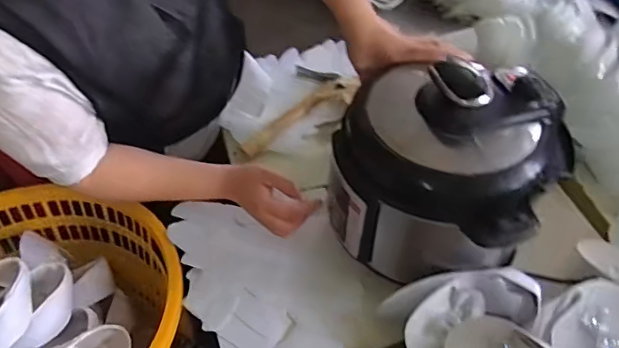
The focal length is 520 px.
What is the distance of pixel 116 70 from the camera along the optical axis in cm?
62.6

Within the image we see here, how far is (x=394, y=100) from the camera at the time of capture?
0.62 meters

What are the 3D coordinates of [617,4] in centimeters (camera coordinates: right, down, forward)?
(70.8, -39.0, 123.1)

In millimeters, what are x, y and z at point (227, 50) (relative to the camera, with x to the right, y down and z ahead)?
(-118, -177, 741)

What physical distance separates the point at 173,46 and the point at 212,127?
24.3cm

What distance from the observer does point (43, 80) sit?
55.7cm

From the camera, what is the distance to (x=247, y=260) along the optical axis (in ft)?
2.41

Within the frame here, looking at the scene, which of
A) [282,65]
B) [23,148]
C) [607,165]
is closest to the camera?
[23,148]

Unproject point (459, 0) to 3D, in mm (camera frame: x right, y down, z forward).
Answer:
(287, -334, 1018)

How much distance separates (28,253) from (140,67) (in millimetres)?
400

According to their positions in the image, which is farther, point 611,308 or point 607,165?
point 607,165

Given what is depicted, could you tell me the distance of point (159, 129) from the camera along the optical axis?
2.496 feet

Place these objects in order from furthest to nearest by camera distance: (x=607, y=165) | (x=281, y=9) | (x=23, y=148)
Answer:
(x=281, y=9) > (x=607, y=165) > (x=23, y=148)

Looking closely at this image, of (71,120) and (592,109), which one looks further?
(592,109)

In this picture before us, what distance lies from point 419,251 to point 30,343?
523 mm

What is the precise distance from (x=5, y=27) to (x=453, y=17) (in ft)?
2.63

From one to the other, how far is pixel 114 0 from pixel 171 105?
0.18 m

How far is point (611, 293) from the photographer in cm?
63.4

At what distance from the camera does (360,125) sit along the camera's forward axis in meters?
0.64

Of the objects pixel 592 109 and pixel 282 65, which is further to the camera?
pixel 282 65

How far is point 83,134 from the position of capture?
0.64 meters

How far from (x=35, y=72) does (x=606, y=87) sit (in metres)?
0.81

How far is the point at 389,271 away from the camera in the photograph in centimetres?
69.7
